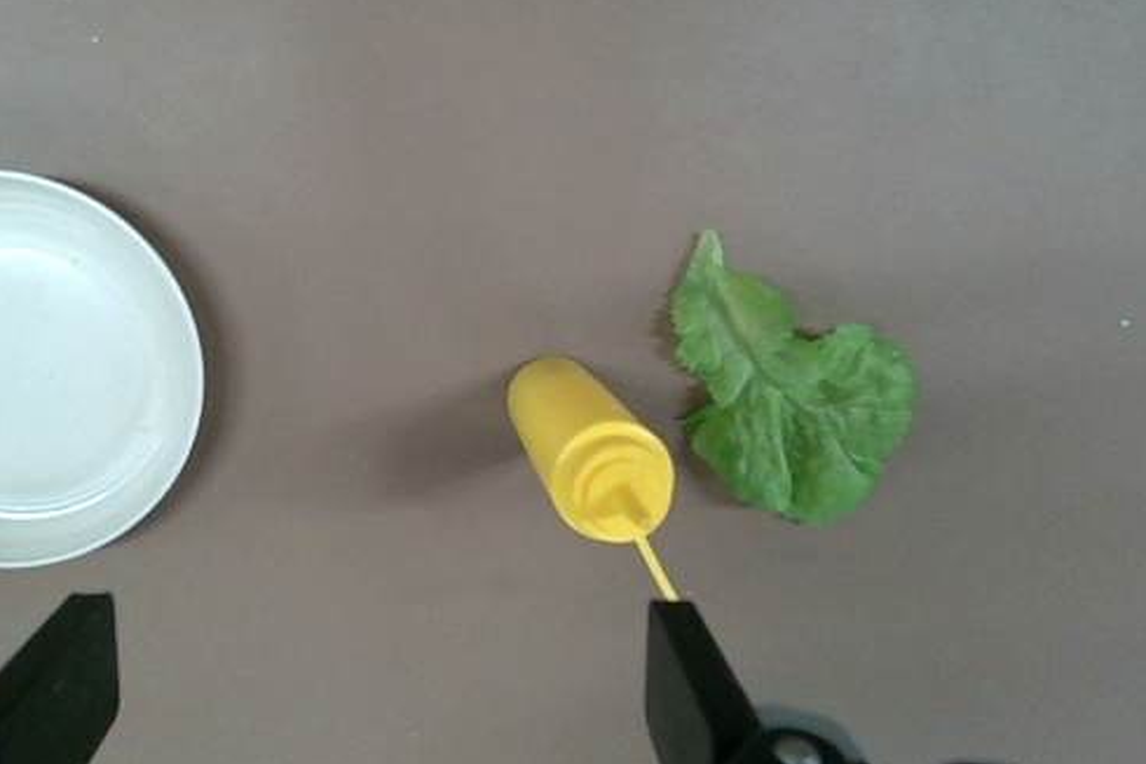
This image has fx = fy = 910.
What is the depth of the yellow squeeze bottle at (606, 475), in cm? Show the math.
Physical size ≈ 4.7 cm
Edges: (564, 520), (648, 431)
Apparent size = √((648 - 564)² + (520 - 431)²) = 122 px
Depth = focal length × physical size / apparent size = 910 × 4.7 / 122 = 35.1 cm
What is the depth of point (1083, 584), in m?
0.517
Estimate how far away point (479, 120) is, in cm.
45.9
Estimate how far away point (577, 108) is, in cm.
46.1
